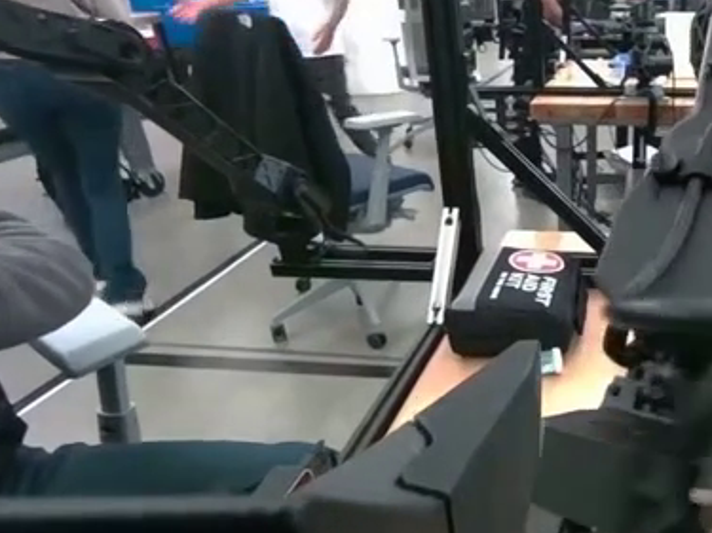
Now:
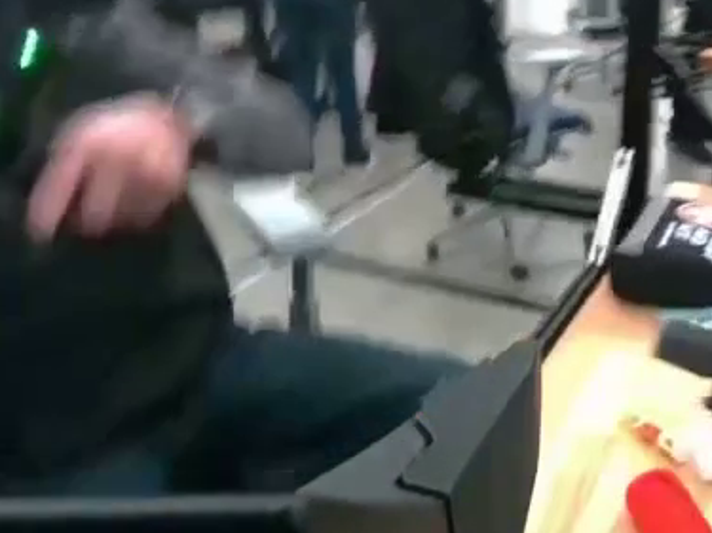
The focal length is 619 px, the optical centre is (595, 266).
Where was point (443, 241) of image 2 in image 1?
[289, 319]
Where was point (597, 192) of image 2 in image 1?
[431, 253]
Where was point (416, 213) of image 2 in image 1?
[253, 294]
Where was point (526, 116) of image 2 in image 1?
[363, 180]
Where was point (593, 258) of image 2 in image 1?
[432, 318]
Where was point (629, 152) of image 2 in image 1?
[454, 212]
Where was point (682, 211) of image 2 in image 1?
[514, 259]
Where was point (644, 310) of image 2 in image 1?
[487, 362]
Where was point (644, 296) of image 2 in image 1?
[482, 349]
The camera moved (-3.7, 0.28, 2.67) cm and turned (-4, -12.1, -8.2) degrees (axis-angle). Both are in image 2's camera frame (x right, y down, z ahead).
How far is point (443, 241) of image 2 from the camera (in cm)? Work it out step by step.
Match in image 1: (289, 319)
Lens distortion: small
Corrected for the turn = (289, 319) rotated by (4, 12.1, 8.2) degrees = (437, 241)
Disparity in x = 437 - 443 = -6 px, too small to triangulate
Depth by eye ≈ 257.4 cm
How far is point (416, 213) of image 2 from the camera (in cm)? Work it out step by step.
Match in image 1: (253, 294)
Lens distortion: small
Corrected for the turn = (253, 294) rotated by (4, 12.1, 8.2) degrees = (410, 214)
Disparity in x = 410 - 416 = -6 px, too small to triangulate
Depth by eye ≈ 282.8 cm
